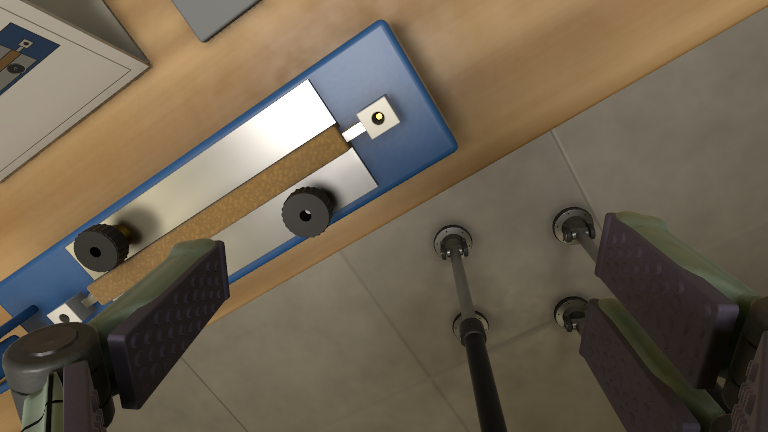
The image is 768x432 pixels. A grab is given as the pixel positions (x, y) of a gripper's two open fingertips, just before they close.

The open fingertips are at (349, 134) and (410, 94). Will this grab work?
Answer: Yes

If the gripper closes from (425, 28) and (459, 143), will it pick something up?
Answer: No

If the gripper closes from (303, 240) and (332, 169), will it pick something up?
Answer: Yes

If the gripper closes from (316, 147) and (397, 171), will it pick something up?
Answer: No

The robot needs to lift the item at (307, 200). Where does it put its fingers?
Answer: [[275, 182], [349, 224]]

